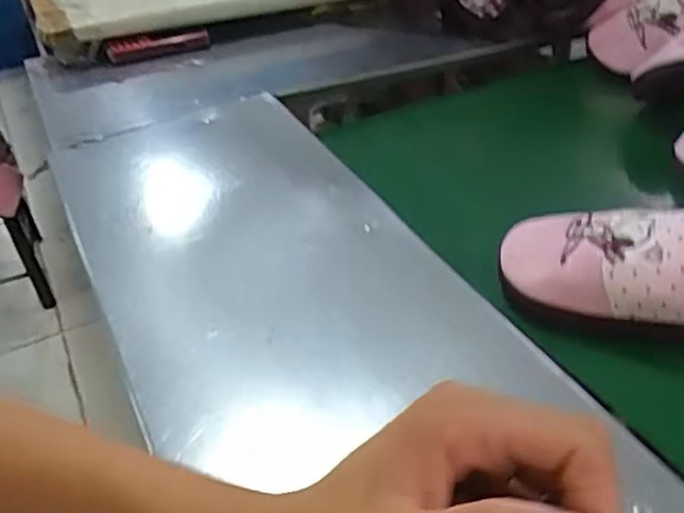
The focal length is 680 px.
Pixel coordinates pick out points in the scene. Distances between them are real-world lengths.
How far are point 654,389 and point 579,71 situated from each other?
533 millimetres

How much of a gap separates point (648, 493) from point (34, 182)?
2149 mm

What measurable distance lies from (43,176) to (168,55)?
147.8 centimetres

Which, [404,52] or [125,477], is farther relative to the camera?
[404,52]

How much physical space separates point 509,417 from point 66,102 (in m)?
0.768

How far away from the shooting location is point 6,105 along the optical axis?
7.946 ft

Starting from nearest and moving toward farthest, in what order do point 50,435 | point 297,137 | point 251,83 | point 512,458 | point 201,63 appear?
point 512,458 < point 50,435 < point 297,137 < point 251,83 < point 201,63

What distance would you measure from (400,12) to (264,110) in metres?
0.310

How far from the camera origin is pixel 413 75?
2.985 ft

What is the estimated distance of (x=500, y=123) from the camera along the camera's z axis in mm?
904

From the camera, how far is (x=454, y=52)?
89.0cm

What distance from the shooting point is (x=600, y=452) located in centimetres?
20.1

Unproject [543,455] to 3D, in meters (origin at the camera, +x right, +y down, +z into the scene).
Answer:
(0.064, 0.062, 0.208)

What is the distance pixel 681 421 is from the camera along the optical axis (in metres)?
0.450

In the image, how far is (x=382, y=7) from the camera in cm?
96.8

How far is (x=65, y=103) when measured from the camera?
84.2 centimetres

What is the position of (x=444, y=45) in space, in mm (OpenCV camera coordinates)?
(137, -278, 894)

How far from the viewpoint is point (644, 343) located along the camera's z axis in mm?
453

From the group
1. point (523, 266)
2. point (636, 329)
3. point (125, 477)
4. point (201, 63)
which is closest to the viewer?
point (125, 477)

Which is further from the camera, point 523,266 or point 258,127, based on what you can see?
point 258,127

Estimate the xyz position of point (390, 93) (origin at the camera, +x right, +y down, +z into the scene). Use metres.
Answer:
(0.066, -0.213, 0.897)

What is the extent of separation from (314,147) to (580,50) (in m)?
0.432

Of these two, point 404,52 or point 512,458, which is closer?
point 512,458
